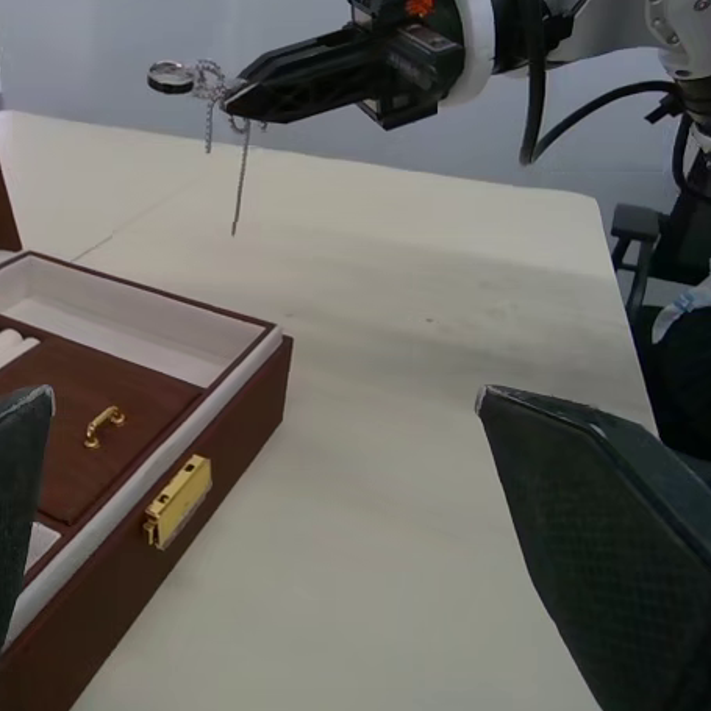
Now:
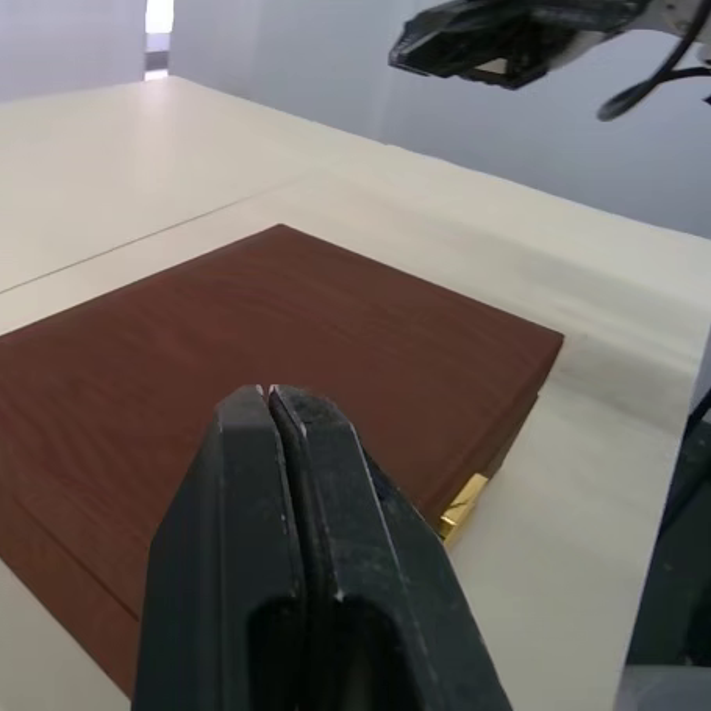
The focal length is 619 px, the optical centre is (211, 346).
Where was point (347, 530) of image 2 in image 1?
on the gripper
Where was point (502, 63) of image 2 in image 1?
moved
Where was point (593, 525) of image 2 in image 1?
[381, 453]
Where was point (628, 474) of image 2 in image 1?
[416, 397]
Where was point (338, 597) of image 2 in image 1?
on the gripper
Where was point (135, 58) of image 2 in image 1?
out of view
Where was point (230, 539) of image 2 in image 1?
on the gripper
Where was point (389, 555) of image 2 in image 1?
on the gripper
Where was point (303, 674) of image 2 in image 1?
on the gripper
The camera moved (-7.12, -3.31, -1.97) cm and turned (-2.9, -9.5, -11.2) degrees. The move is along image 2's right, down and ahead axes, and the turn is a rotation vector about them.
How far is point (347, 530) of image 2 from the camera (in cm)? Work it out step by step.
Same point in image 1: it moves with the camera, so can't triangulate
Depth by eye ≈ 6.2 cm
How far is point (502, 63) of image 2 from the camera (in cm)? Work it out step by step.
Same point in image 1: it moved, so can't triangulate
Depth by eye ≈ 30.4 cm
